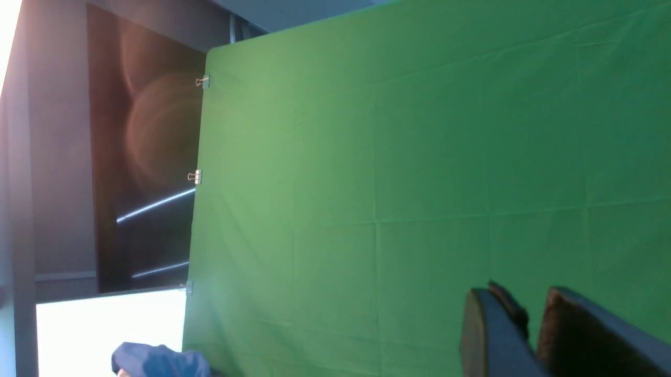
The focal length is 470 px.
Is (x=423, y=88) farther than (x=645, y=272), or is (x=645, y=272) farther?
(x=423, y=88)

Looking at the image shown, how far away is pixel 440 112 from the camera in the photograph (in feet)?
2.401

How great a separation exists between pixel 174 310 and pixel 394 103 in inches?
27.49

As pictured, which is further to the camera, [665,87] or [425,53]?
[425,53]

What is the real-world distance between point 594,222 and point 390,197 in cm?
28.8

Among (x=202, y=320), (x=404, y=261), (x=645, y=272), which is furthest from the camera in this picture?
(x=202, y=320)

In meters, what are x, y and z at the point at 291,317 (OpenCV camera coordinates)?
(-0.077, 0.222, 0.846)

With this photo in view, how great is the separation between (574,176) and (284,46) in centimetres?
55.8

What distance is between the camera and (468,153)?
704 millimetres

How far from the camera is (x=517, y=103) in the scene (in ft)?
2.211

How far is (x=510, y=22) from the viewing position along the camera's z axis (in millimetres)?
689

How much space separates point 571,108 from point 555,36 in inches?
4.11

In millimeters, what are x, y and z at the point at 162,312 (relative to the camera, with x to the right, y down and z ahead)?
(-387, 269, 1071)

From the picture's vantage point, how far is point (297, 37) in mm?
889

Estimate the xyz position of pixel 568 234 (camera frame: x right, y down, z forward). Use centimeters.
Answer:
(30.6, 5.5, 62.6)

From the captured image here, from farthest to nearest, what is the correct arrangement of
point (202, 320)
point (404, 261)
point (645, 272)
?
1. point (202, 320)
2. point (404, 261)
3. point (645, 272)

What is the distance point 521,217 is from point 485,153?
0.105 meters

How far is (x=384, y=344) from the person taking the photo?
2.459ft

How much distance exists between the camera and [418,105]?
75.1cm

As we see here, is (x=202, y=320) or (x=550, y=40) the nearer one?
(x=550, y=40)

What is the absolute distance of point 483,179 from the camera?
2.263 feet

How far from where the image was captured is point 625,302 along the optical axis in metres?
0.585

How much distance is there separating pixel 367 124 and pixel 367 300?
0.958ft
